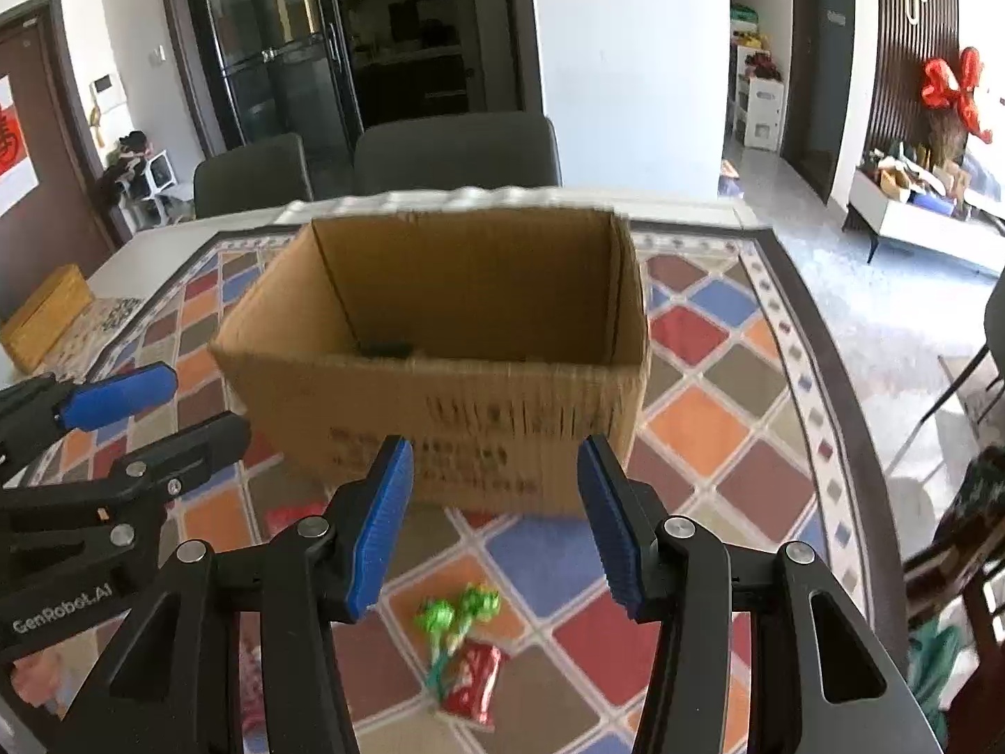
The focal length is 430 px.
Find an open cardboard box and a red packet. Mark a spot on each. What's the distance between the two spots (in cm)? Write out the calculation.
Open cardboard box: pixel (419, 399), depth ≈ 18.5 cm
Red packet: pixel (474, 683), depth ≈ 17.4 cm
Offset across the image ≈ 16.1 cm
Depth offset = 18.5 - 17.4 = 1.1 cm
Total distance = √(offset across the image² + depth offset²) = √(16.1² + 1.1²) = 16.1 cm
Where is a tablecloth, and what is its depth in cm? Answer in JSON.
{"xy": [719, 406], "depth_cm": 31.3}
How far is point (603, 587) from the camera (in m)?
0.225
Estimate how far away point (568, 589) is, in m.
0.227
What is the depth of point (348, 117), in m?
1.449
